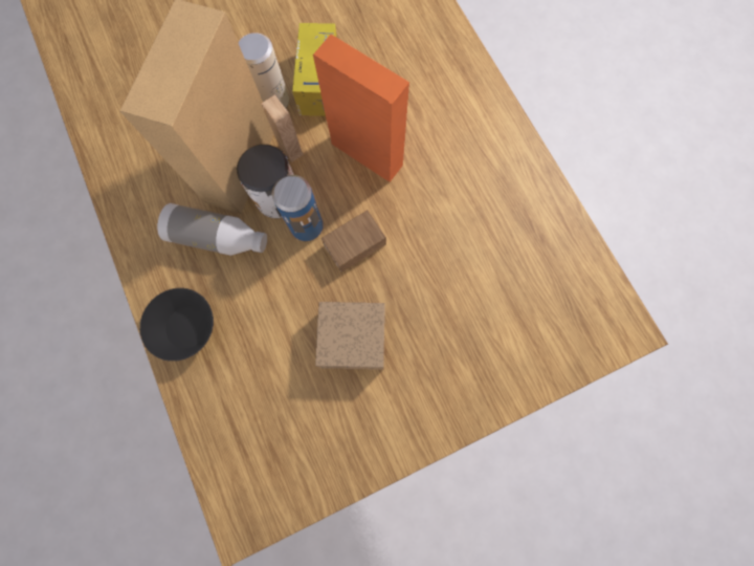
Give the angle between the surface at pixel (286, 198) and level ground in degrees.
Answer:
0°
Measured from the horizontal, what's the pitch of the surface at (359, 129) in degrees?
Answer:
90°
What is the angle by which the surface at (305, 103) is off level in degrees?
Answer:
90°
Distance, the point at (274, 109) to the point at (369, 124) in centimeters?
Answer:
14.2cm
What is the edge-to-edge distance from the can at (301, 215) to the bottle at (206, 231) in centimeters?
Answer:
3.5cm
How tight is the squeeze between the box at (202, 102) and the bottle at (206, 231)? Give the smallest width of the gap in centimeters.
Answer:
1.8cm
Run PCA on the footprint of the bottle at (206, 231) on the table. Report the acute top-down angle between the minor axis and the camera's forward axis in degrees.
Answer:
13°
